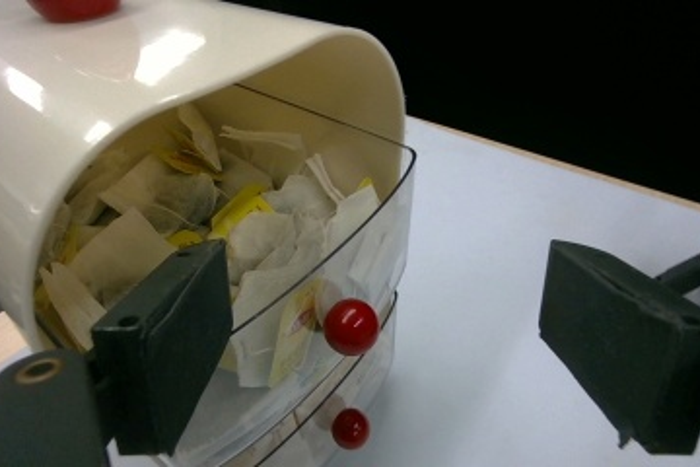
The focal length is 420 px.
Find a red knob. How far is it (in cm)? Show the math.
Position in the image: (352, 322)
Edge pixels: (332, 346), (370, 307)
Span in the image = sqrt((370 - 332)^2 + (346 - 307)^2) = 54 px
Real span: about 1.9 cm
Distance from the camera = focal length * real span / span in the image = 420 * 1.9 / 54 = 14.8 cm
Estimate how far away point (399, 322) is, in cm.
30.0
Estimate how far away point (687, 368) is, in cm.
6.2
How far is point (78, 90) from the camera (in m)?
0.089
